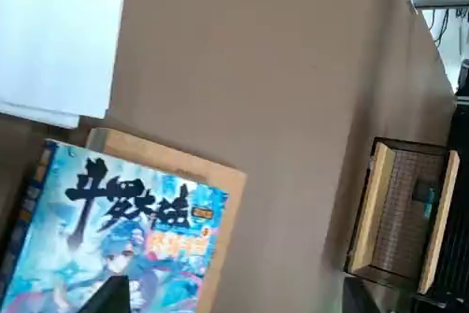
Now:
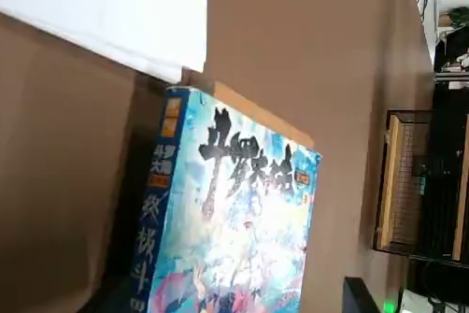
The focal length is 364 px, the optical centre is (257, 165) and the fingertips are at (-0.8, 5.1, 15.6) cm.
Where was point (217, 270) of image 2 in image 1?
[85, 290]
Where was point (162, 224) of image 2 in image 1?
[19, 252]
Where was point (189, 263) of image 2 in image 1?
[49, 284]
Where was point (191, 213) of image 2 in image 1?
[54, 243]
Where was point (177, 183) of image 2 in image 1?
[39, 219]
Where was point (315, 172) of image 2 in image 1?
[221, 207]
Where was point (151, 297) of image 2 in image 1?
[3, 311]
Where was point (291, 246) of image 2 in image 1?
[184, 272]
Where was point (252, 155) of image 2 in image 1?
[136, 195]
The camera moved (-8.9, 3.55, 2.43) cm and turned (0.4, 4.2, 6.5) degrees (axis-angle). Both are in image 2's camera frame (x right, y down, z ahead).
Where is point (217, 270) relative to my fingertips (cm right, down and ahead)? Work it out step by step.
Same point in image 1: (85, 290)
Lens distortion: small
With the camera's turn undone = (85, 290) rotated by (-0.4, -4.2, -6.5) degrees = (67, 319)
Parallax in x = 67 − 217 = -150 px
Pixels from centre = 67 − 257 = -190 px
Depth = (focal length × move right − pixels from centre × move ahead) / parallax = (364 × (-8.9) − (-190) × 2.43) / (-150) = (-3239.6 − (-461.7)) / (-150) = -2777.9 / (-150) = 18.5 cm
Right of the camera = (x − centre x) × depth / focal length = (217 − 257) × 18.5 / 364 = -2.0 cm
Down from the camera = (y − centre y) × depth / focal length = (270 − 165) × 18.5 / 364 = 5.3 cm
Offset = (right, down, depth) − fingertips = (-2.0, 5.3, 18.5) − (-0.8, 5.1, 15.6) = (-1.2, 0.2, 2.9) cm
If I closed now, would that point be between the fingertips? no
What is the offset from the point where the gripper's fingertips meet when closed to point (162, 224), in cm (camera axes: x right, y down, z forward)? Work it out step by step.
Same point in image 1: (19, 252)
Lens distortion: small
With the camera's turn undone = (19, 252) rotated by (-0.4, -4.2, -6.5) degrees = (-9, 289)
Parallax in x = -9 − 162 = -171 px
Pixels from centre = -9 − 257 = -266 px
Depth = (focal length × move right − pixels from centre × move ahead) / parallax = (364 × (-8.9) − (-266) × 2.43) / (-171) = (-3239.6 − (-646.38)) / (-171) = -2593.22 / (-171) = 15.2 cm
Right of the camera = (x − centre x) × depth / focal length = (162 − 257) × 15.2 / 364 = -4.0 cm
Down from the camera = (y − centre y) × depth / focal length = (224 − 165) × 15.2 / 364 = 2.5 cm
Offset = (right, down, depth) − fingertips = (-4.0, 2.5, 15.2) − (-0.8, 5.1, 15.6) = (-3.2, -2.6, -0.4) cm
If I closed now, would that point be between the fingertips? no
